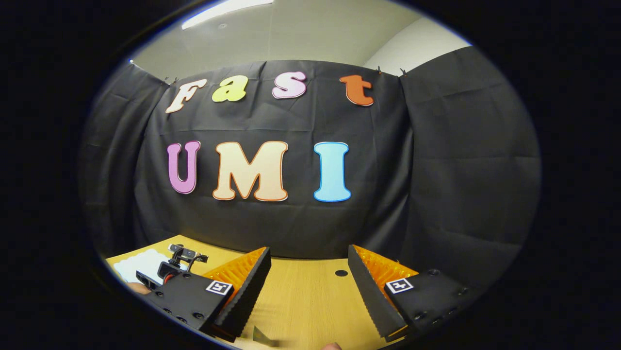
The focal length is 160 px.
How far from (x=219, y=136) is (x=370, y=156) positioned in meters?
0.77

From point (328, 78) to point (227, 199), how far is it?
930 millimetres

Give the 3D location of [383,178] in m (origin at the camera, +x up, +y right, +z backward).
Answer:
(0.007, 0.367, -0.726)

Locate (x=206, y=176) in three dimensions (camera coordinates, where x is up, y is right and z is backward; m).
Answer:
(0.018, -0.511, -0.637)

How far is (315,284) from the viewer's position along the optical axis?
0.49 metres

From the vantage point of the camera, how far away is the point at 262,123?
2.252 feet

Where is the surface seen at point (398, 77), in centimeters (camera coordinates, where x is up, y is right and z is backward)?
(87.8, 66.4, -78.1)

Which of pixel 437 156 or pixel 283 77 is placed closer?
pixel 437 156

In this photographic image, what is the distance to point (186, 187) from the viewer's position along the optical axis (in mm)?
612

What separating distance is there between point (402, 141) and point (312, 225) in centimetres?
72.5

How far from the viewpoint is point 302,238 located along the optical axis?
2.262 ft

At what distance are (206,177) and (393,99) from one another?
119.1 centimetres

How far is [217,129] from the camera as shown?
64.9 centimetres

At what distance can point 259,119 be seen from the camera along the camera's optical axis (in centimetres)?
68.6

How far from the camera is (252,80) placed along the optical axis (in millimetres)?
682

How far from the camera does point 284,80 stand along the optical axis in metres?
0.71

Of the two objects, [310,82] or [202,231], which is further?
[310,82]

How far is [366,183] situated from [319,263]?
19.88 inches

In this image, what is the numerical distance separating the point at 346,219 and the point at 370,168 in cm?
30.6

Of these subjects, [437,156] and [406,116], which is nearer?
[437,156]

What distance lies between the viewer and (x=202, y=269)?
1.394ft
